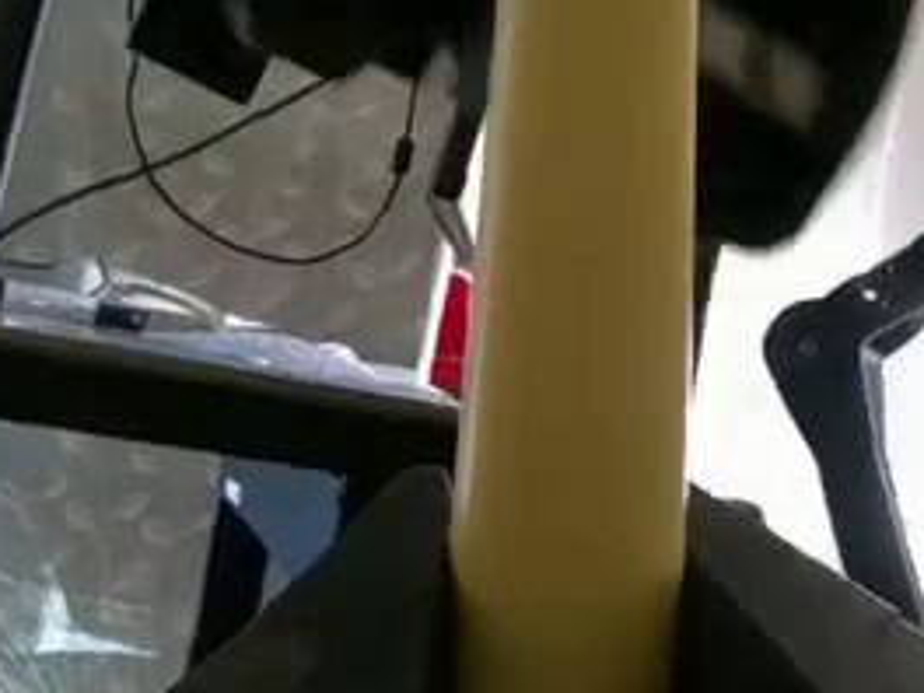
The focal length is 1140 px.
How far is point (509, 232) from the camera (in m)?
0.08
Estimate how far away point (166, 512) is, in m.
1.88
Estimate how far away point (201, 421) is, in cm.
74.9
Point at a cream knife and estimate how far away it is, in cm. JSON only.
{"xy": [572, 211], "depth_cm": 8.2}
